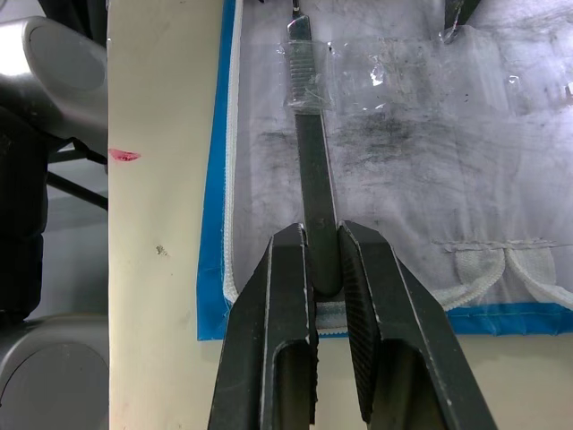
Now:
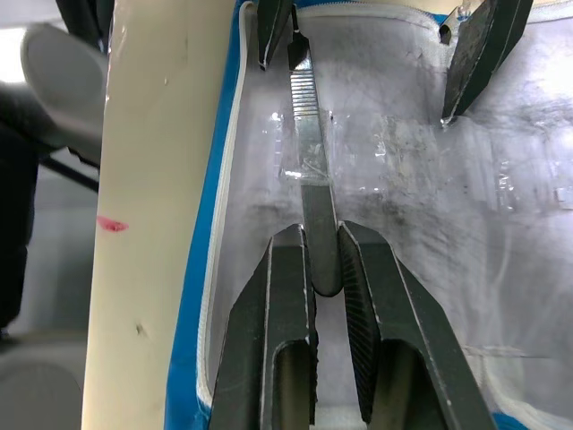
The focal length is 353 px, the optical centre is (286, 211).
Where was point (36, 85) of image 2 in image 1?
[41, 75]
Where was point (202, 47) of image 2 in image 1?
out of view
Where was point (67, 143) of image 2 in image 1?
[74, 135]
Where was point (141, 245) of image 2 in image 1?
[155, 171]
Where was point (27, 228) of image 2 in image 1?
[40, 216]
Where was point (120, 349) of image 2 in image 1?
[143, 271]
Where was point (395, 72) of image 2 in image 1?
out of view
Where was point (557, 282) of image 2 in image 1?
out of view
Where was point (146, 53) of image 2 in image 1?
out of view
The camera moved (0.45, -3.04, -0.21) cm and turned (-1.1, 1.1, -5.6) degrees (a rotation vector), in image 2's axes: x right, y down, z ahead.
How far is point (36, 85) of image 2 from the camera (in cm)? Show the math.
Same point in image 1: (41, 75)
Lens distortion: small
Without the rotation = (41, 75) rotated by (1.1, -1.1, 5.6) degrees = (44, 41)
Parallax in y = 41 − 85 = -44 px
Pixels from centre = 41 − 211 = -170 px
Depth = (focal length × move down − pixels from centre × move ahead) ÷ parallax = (353 × (-3.04) − (-170) × (-0.21)) ÷ (-44) = (-1073.12 − 35.7) ÷ (-44) = -1108.82 ÷ (-44) = 25.2 cm
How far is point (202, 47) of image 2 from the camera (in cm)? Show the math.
Same point in image 1: out of view, so can't triangulate
Depth ≈ 14.2 cm
